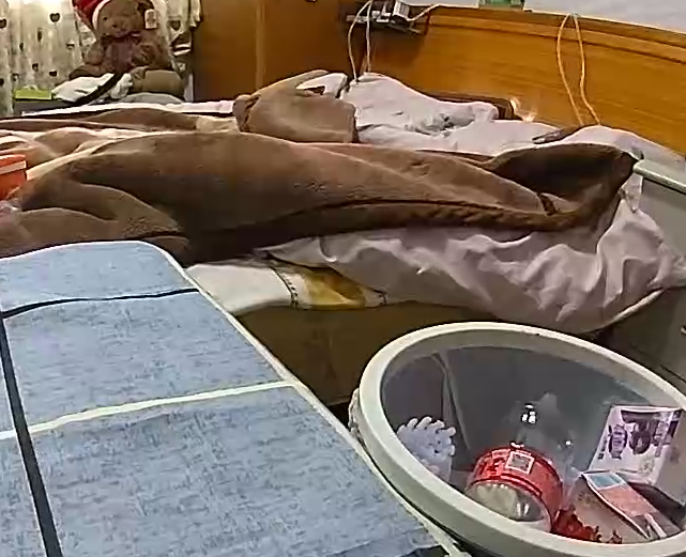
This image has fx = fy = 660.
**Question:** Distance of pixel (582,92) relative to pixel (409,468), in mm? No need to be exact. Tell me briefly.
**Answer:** approx 1431mm

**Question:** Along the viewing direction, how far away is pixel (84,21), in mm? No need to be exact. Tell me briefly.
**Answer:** I'd estimate 2499mm.

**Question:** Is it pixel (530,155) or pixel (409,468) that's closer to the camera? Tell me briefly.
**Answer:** Pixel (409,468) is nearer the lens.

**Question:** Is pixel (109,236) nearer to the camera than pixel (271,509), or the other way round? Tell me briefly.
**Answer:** Pixel (271,509) sits closer.

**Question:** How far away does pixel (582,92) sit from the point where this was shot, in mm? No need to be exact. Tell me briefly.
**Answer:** Depth: 1499mm.

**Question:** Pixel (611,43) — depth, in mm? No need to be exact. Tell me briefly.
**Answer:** I'd say 1411mm.

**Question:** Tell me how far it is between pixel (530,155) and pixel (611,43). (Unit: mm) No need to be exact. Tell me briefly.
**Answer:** Around 606mm.

